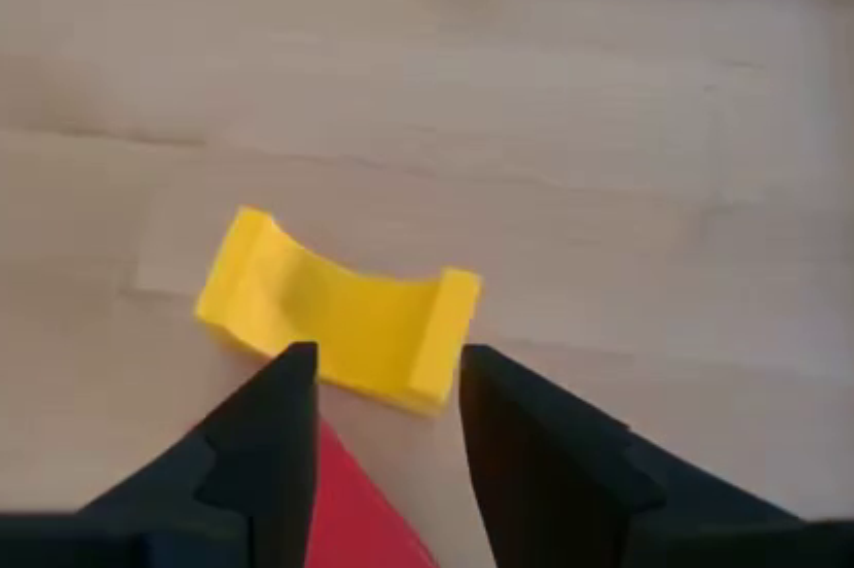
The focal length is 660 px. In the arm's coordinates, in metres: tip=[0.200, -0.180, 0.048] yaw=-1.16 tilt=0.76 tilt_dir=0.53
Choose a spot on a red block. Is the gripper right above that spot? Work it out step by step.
Red block: at (359, 521)
Going straight down, the gripper lands at: (407, 424)
Error right in the image ≈ -0.011 m
Error up in the image ≈ -0.023 m
Image right, in the arm's axes = (cos(yaw), sin(yaw)) = (cos(-1.16), sin(-1.16)) = (0.399, -0.917)
Image up, in the arm's axes = (-sin(yaw), cos(yaw)) = (0.917, 0.399)
Move = error right × image right + error up × image up = -0.011 × (0.399, -0.917) + (-0.023) × (0.917, 0.399) = (-0.025, 0.001) m
New position = tip + move = (0.200, -0.180) + (-0.025, 0.001) = (0.175, -0.179) m
Length of the move = √((-0.025)² + 0.001²) = 0.025 m
Lined up (within 0.02 m)? 0.025 ≥ 0.02, so no
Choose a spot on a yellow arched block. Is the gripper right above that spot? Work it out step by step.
Yellow arched block: at (338, 322)
Going straight down, the gripper lands at: (407, 424)
Error right in the image ≈ -0.017 m
Error up in the image ≈ 0.025 m
Image right, in the arm's axes = (cos(yaw), sin(yaw)) = (cos(-1.16), sin(-1.16)) = (0.399, -0.917)
Image up, in the arm's axes = (-sin(yaw), cos(yaw)) = (0.917, 0.399)
Move = error right × image right + error up × image up = -0.017 × (0.399, -0.917) + 0.025 × (0.917, 0.399) = (0.016, 0.026) m
New position = tip + move = (0.200, -0.180) + (0.016, 0.026) = (0.216, -0.154) m
Length of the move = √(0.016² + 0.026²) = 0.031 m
Lined up (within 0.02 m)? 0.031 ≥ 0.02, so no
